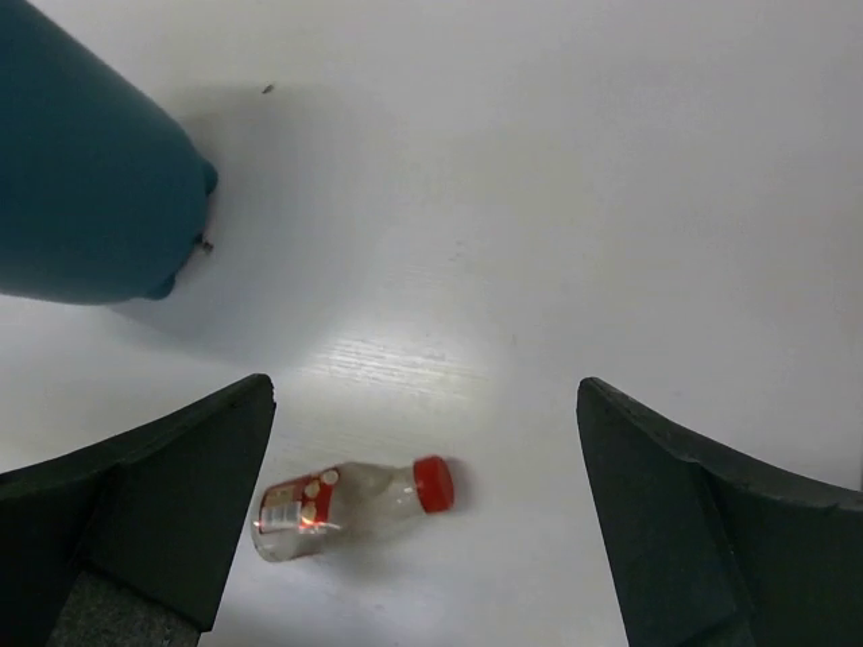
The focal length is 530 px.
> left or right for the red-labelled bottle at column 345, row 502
left
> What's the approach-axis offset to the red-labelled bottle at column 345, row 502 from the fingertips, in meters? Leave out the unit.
0.06
